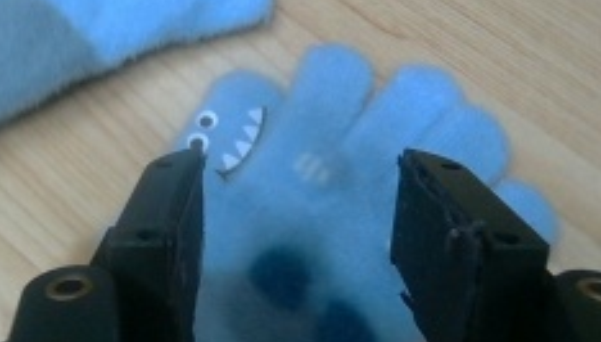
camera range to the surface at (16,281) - 5.0 in.
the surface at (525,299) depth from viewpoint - 2.9 in.
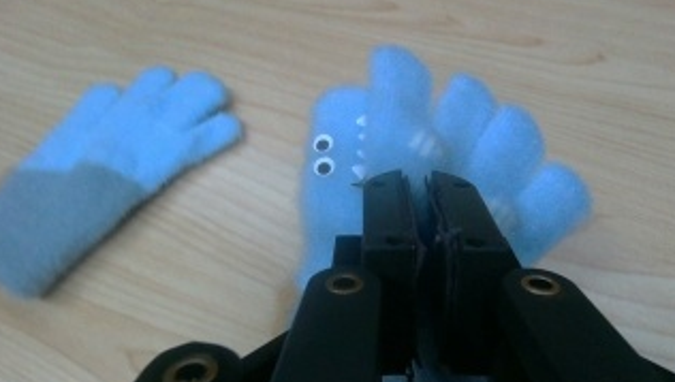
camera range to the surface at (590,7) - 10.0 in.
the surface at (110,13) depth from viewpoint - 11.4 in.
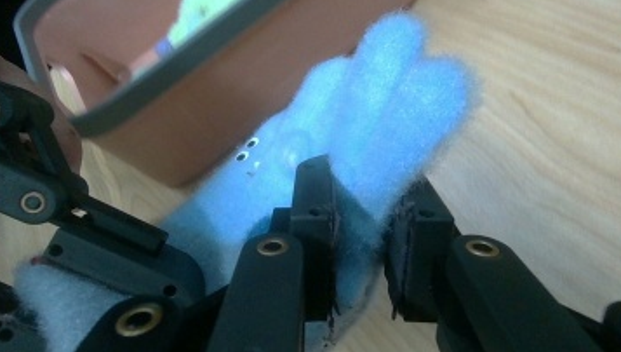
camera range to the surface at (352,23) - 9.9 in.
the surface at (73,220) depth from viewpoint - 3.6 in.
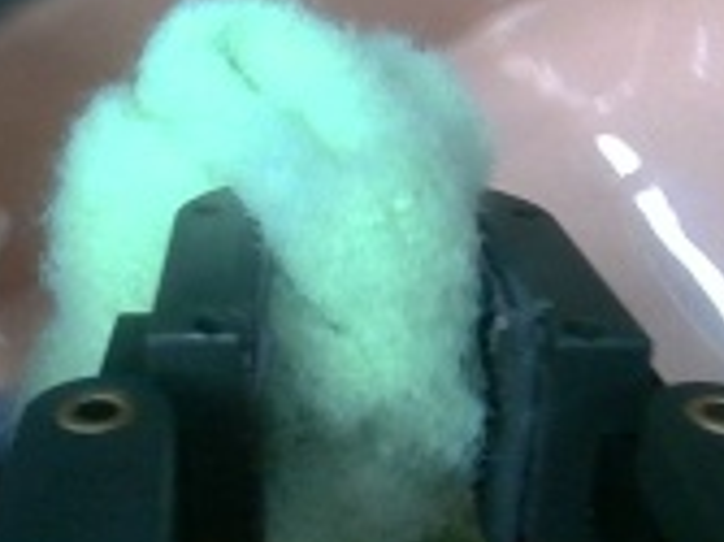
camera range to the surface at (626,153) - 8.5 in.
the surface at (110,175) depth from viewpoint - 4.1 in.
